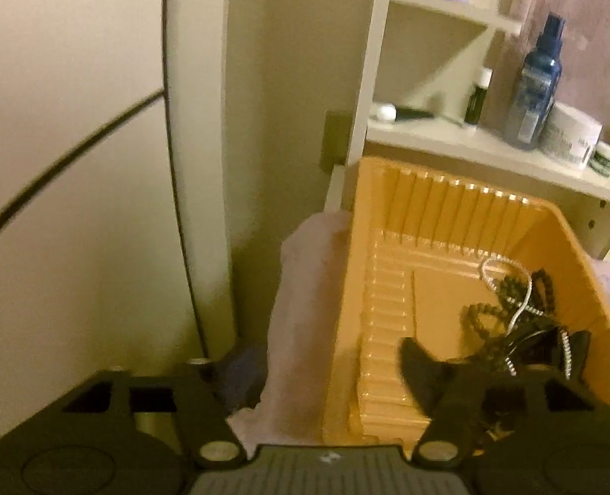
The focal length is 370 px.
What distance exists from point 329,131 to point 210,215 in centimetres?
18.7

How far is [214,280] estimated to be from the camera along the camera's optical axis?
21.98 inches

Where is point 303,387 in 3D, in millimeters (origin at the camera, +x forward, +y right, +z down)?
(228, -2, 90)

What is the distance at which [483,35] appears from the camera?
1.038 ft

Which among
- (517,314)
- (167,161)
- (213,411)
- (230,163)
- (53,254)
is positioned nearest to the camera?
(213,411)

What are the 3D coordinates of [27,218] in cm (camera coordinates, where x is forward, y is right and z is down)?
(20.4, -19.3, -2.1)

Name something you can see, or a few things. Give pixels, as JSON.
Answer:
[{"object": "dark bead strand", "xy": [477, 312]}, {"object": "thin pearl strand", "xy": [524, 303]}]

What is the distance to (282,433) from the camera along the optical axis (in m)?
0.200

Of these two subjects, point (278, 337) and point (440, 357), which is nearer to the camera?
point (440, 357)

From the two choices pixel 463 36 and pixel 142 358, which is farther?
pixel 142 358

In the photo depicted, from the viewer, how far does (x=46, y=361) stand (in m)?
0.233

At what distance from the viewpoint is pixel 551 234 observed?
0.300 metres

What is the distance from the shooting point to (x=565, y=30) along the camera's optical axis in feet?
0.897

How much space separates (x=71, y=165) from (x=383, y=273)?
273mm

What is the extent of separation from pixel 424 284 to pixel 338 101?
231 millimetres

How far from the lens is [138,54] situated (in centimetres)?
29.2

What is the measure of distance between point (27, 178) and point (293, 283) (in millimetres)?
230

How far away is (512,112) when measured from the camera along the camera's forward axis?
32.1cm
